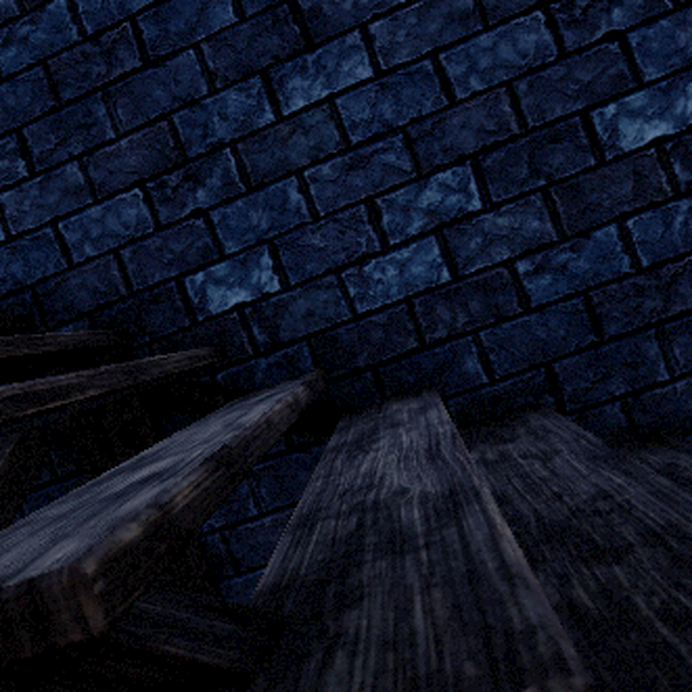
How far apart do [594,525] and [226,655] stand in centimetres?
77

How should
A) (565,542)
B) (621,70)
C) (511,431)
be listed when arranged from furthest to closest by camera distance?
(621,70)
(511,431)
(565,542)

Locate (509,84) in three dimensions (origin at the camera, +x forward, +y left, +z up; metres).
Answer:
(2.33, -0.53, 0.87)

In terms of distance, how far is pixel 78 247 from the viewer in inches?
97.0

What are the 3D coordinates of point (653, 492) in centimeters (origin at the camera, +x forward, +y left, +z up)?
(126, -55, -27)

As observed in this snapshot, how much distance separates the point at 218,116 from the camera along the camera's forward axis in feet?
7.88

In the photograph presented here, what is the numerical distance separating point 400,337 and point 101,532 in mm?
1854

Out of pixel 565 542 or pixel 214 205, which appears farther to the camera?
pixel 214 205

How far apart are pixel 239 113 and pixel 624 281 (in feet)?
4.74

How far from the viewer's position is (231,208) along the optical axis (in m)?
2.42

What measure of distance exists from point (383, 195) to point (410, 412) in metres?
0.85

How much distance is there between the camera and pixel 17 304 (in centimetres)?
249

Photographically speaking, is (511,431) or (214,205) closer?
(511,431)

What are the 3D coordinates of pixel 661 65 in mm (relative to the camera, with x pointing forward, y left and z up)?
(2302, -1005, 900)

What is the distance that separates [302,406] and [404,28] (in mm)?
1441

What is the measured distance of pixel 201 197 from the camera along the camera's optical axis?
2.42 metres

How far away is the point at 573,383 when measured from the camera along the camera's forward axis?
2.37 meters

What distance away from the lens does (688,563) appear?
966mm

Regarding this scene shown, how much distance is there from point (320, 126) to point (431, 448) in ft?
4.70

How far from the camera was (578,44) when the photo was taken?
7.60 ft

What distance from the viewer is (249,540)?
2.47m

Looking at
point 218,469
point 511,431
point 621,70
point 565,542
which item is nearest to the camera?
point 218,469

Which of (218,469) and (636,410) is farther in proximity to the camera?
(636,410)
